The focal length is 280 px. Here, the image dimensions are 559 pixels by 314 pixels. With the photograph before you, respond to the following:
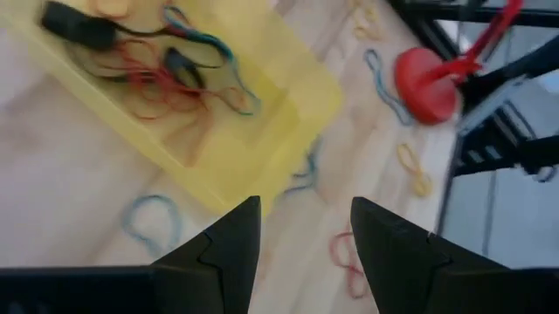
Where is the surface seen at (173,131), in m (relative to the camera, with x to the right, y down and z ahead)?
(-0.104, -0.027, 0.270)

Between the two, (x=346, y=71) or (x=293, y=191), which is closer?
(x=293, y=191)

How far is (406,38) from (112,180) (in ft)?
1.788

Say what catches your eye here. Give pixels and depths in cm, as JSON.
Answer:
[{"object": "bin", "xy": [288, 87], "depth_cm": 35.8}]

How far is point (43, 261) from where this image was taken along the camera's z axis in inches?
7.96

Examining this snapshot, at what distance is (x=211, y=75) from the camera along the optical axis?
0.999 feet

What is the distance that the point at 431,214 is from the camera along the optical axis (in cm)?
44.9

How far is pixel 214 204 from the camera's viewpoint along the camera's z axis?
0.275m

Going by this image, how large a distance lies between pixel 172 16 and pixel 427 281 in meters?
0.329

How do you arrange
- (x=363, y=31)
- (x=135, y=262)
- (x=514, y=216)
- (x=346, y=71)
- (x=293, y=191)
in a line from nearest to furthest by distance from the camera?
(x=135, y=262), (x=293, y=191), (x=346, y=71), (x=363, y=31), (x=514, y=216)

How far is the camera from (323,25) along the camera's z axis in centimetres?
42.2

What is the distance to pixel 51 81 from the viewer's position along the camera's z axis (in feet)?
0.753

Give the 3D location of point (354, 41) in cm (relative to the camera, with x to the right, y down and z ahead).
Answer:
(11.6, -19.0, 45.2)

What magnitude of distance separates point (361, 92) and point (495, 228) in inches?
90.90

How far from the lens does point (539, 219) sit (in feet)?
8.069

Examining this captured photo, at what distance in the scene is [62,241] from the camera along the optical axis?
0.210 meters

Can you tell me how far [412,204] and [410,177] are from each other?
0.042 meters

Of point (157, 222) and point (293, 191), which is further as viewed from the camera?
point (293, 191)
